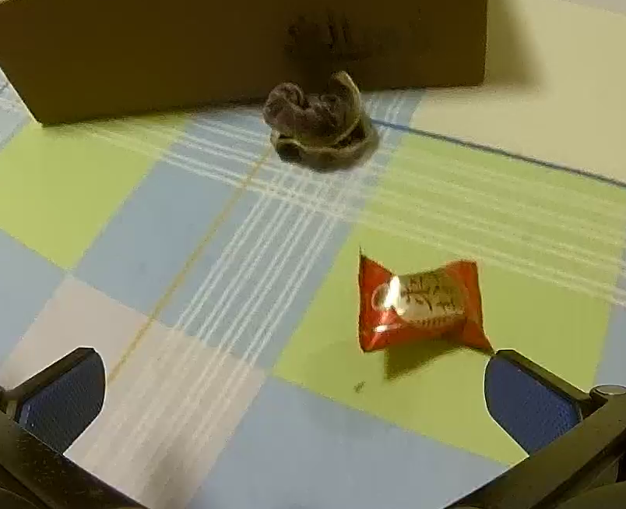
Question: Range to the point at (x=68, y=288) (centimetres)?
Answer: Approximately 33.0 cm.

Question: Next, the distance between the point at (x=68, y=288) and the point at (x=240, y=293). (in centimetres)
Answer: They're about 11.1 cm apart.

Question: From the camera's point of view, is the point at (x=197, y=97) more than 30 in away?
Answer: No

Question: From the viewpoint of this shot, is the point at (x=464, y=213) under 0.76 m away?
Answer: Yes

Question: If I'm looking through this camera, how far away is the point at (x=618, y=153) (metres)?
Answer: Its depth is about 0.317 m.

